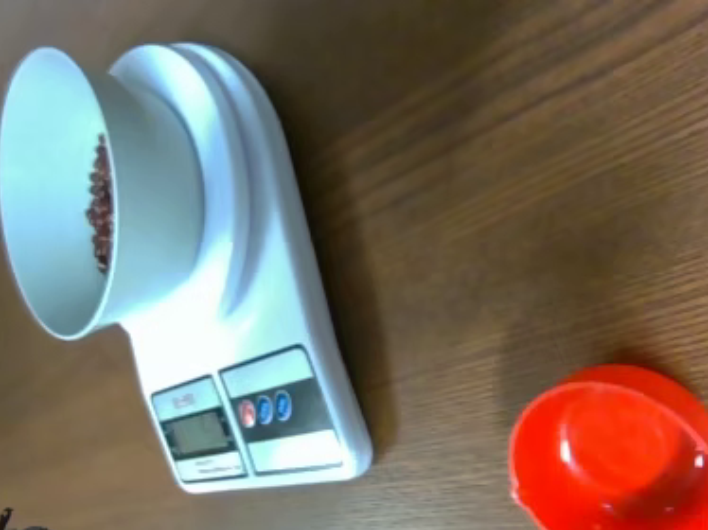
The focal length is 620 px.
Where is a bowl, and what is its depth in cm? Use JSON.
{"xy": [70, 105], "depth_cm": 28.4}
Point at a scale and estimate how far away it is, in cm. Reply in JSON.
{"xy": [250, 400], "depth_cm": 29.5}
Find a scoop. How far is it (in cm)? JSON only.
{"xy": [618, 443], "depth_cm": 18.5}
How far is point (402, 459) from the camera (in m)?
0.26
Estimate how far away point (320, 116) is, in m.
0.27
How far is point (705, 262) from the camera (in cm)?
17.5
